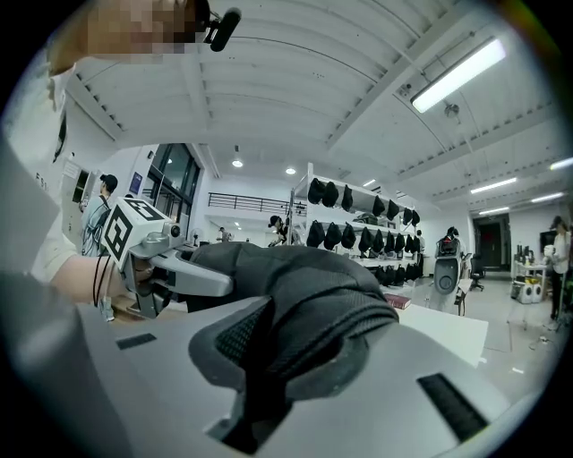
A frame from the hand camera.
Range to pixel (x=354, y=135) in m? 1.76
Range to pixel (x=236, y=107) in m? 1.42
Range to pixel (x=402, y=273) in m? 1.40
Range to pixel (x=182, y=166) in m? 4.30
